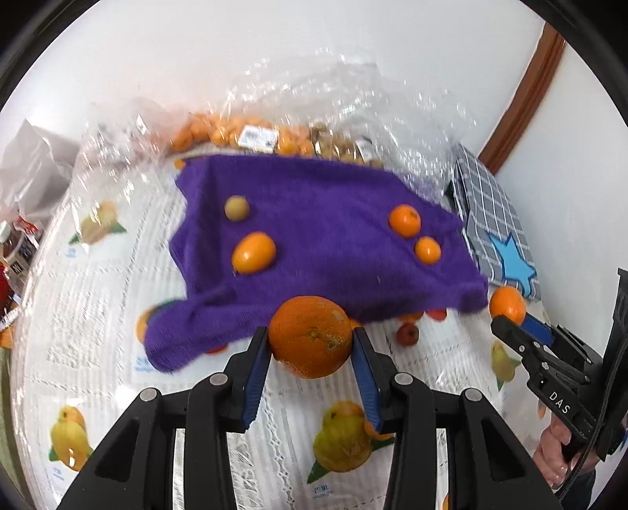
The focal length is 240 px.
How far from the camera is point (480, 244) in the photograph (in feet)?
1.090

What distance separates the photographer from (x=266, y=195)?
281mm

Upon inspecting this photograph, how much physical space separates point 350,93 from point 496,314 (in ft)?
1.256

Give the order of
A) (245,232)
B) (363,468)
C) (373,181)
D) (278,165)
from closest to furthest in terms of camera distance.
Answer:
(363,468) < (245,232) < (278,165) < (373,181)

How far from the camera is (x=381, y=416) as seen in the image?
0.204 ft

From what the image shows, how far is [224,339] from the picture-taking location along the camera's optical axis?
0.174 meters

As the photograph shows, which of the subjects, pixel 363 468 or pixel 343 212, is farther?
pixel 343 212

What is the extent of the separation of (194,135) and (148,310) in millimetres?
291

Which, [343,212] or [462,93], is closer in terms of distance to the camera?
[343,212]

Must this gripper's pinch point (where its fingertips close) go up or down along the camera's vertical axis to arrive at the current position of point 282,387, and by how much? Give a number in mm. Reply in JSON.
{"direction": "down", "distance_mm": 57}

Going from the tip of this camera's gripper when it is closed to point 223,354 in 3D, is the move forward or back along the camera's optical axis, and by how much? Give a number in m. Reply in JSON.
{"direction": "forward", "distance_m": 0.046}

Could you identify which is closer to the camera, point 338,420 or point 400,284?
point 338,420

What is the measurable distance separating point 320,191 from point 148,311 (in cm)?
25.0

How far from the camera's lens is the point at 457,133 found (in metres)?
0.271

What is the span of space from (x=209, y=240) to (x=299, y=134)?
243 mm

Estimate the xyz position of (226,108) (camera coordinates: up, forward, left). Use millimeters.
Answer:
(262, 304, 133)

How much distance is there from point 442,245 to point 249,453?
33.4 centimetres

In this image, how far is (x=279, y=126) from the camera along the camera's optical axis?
0.332 metres

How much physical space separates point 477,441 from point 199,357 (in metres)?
0.186

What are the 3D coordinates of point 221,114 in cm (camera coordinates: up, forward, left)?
(25.1, 30.8, 14.1)

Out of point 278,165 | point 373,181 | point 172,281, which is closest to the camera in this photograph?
point 172,281

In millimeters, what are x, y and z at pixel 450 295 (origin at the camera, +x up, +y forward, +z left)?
(-27, 239, -157)

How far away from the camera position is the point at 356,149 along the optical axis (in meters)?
0.350

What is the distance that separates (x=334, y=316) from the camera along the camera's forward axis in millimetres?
107

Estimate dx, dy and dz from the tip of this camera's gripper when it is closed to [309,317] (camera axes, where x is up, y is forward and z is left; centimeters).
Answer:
(1.5, -2.6, 0.0)

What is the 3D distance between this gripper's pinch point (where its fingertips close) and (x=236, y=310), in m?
0.061

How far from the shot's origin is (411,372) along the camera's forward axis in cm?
20.7
